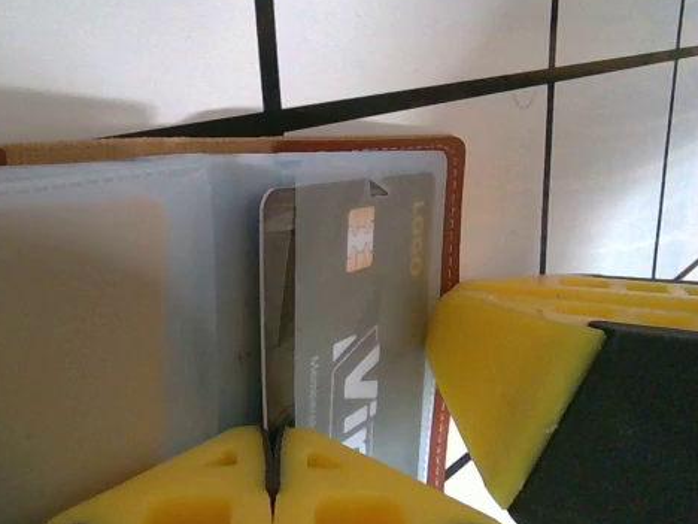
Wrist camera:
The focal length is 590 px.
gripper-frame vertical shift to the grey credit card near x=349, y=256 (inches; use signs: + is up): +1.0
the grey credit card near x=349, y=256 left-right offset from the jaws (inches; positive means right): +0.5
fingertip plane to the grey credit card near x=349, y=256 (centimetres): 2.2
